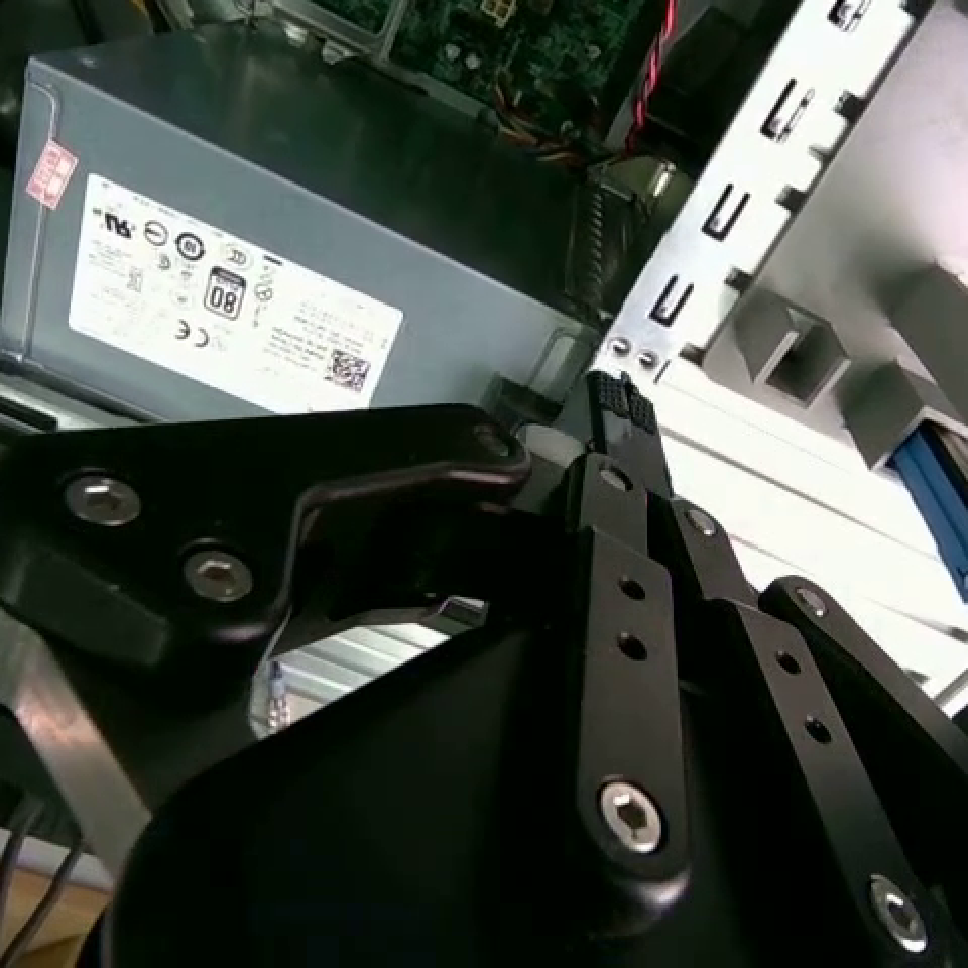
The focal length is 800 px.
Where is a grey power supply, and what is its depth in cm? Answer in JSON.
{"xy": [257, 226], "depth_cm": 18.7}
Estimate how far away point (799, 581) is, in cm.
12.5
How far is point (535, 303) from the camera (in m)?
0.195
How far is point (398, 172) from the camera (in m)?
0.220
